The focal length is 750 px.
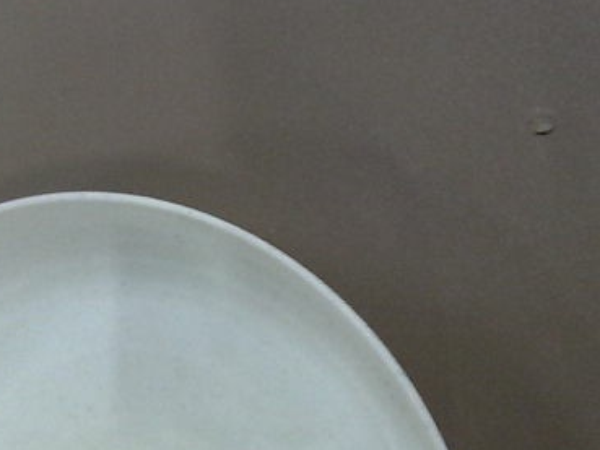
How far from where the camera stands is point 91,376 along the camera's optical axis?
0.724 feet

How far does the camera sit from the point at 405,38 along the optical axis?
0.20 meters

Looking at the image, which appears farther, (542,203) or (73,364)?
(73,364)

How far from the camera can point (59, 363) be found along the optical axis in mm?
224

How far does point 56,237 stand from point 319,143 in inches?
3.03

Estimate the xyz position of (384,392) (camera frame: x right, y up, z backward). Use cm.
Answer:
(2.1, -4.2, -18.9)

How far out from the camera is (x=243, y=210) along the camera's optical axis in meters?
0.21

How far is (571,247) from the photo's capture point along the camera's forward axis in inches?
7.21

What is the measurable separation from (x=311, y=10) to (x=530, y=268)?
91mm

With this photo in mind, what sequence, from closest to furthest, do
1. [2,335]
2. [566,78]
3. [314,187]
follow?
[566,78]
[314,187]
[2,335]

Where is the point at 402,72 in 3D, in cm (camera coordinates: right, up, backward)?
(2.7, 4.1, -19.7)

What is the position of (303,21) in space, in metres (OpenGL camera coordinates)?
(0.001, 0.056, -0.206)

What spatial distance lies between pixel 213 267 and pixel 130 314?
3.0 cm

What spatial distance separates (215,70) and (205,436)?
10.1 centimetres

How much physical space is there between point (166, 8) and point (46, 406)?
120 mm

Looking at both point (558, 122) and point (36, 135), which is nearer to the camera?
point (558, 122)

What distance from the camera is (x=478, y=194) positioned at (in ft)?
0.62

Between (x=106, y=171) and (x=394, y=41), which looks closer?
(x=394, y=41)

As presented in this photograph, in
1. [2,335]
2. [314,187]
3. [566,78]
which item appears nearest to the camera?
[566,78]

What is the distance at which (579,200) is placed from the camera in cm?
18.3

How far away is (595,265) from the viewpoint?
0.595 ft

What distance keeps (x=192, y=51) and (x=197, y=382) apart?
0.09m

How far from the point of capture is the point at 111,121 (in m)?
0.22
